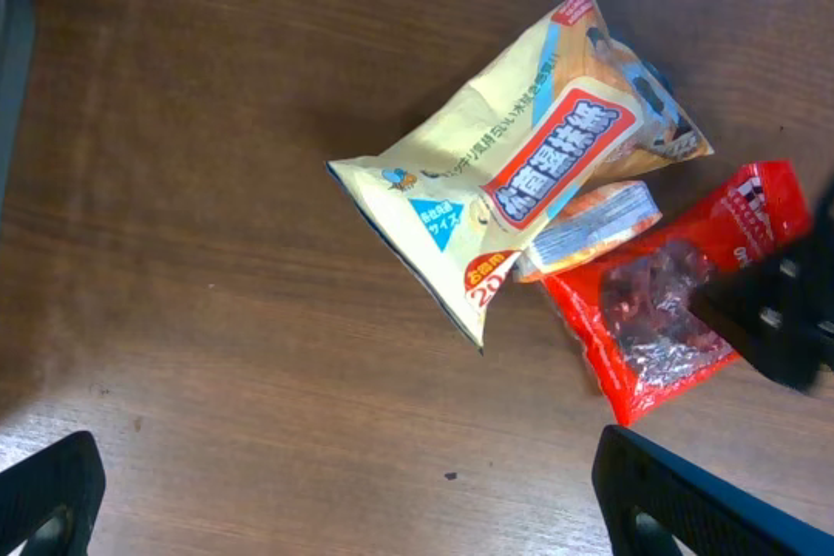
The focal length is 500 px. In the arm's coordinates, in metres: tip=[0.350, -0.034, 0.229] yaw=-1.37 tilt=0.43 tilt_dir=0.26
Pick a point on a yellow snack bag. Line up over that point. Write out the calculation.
Yellow snack bag: at (564, 115)
Spot straight below the gripper: (359, 319)
Offset right in the picture ~ 0.116 m
Offset up in the picture ~ 0.122 m
Picture right, in the arm's axes = (cos(yaw), sin(yaw)) = (cos(-1.37), sin(-1.37)) = (0.199, -0.980)
Picture up, in the arm's axes = (-sin(yaw), cos(yaw)) = (0.980, 0.199)
Move = offset right * picture right + offset up * picture up = 0.116 * (0.199, -0.980) + 0.122 * (0.980, 0.199) = (0.143, -0.089) m
New position = tip + move = (0.350, -0.034) + (0.143, -0.089) = (0.493, -0.123) m
Distance to move = sqrt(0.143**2 + (-0.089)**2) = 0.168 m
Lined up to begin with (within 0.02 m)? 0.168 >= 0.02, so no
